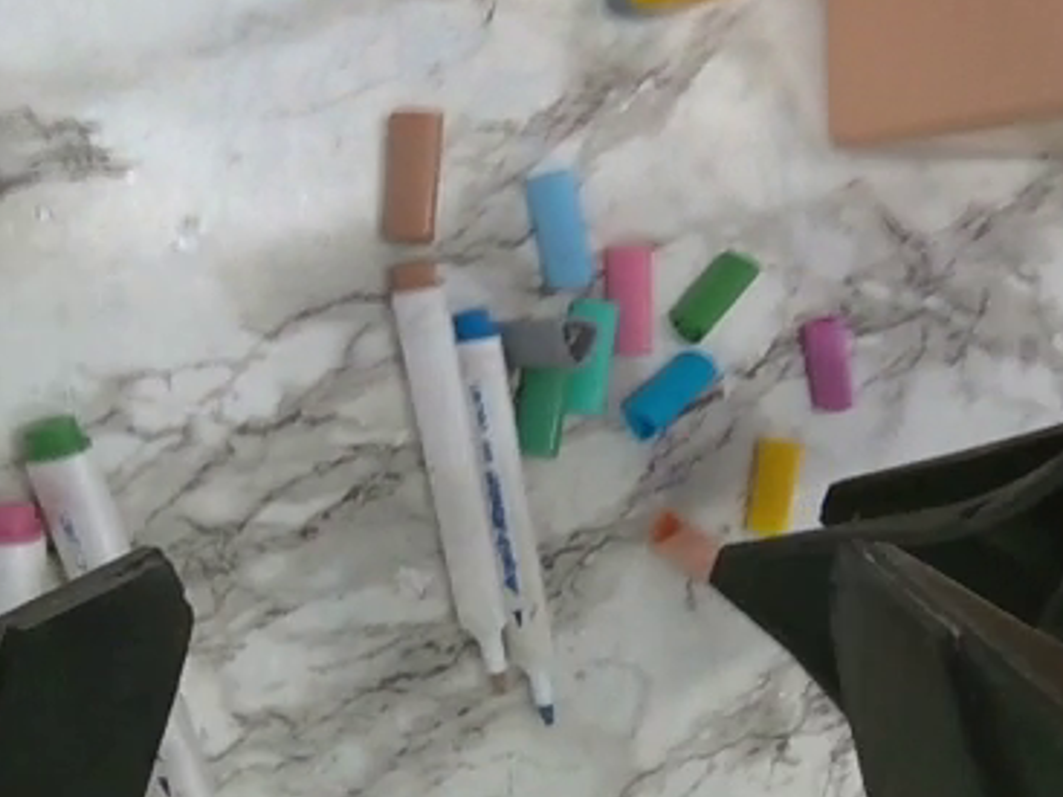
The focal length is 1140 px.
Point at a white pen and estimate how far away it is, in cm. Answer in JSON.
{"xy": [482, 349], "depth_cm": 27.8}
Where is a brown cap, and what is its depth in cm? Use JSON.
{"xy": [412, 137], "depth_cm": 26.6}
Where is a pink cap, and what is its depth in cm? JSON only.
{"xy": [624, 262], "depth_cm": 30.9}
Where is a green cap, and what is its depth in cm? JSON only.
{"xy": [50, 441], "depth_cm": 21.8}
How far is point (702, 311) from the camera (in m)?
0.328
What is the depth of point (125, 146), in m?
0.231
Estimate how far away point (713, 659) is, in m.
0.353
